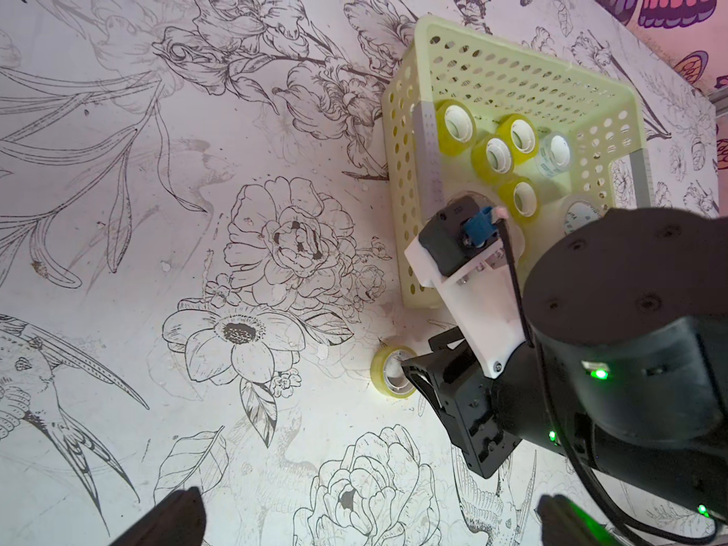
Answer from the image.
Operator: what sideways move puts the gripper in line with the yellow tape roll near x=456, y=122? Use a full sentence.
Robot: Relative to the jaws, the side-to-side position of the yellow tape roll near x=456, y=122 is 8.6 centimeters to the right.
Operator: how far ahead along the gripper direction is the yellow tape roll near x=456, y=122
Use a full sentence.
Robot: The yellow tape roll near x=456, y=122 lies ahead of the gripper tips, along the gripper axis, by 33.4 centimeters.
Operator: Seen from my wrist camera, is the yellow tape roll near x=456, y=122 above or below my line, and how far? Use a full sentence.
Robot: In the eye-in-hand camera, the up/down gap between the gripper's aim and the yellow tape roll near x=456, y=122 is 8.5 centimeters up.
